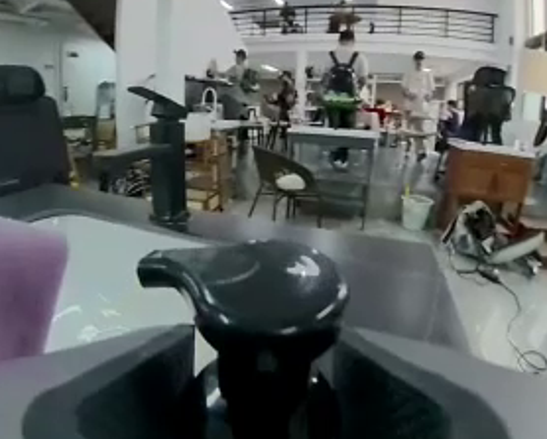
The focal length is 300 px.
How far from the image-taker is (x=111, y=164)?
343 millimetres

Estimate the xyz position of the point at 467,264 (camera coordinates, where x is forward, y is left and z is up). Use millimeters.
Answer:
(1827, -1308, -329)

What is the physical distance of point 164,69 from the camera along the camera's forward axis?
9.006 ft

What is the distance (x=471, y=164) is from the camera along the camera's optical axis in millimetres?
1904

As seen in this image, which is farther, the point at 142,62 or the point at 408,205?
the point at 142,62

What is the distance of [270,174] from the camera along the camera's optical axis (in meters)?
2.081

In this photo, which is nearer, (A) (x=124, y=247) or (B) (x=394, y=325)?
(B) (x=394, y=325)

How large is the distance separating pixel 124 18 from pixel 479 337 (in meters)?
4.539

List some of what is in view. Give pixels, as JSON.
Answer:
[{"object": "glossy black pump-top soap dispenser", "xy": [260, 361]}]

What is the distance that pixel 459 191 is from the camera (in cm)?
199.4

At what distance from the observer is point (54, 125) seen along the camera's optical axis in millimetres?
1227

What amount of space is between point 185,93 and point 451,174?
2774 mm

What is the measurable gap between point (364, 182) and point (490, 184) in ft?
3.275

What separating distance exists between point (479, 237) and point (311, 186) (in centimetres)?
123.9

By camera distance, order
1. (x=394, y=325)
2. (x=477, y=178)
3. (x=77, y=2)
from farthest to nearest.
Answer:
(x=77, y=2) → (x=477, y=178) → (x=394, y=325)

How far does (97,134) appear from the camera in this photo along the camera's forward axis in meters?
3.554

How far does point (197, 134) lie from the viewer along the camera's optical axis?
2.348m

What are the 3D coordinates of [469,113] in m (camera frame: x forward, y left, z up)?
(2.229, -1.722, 0.889)
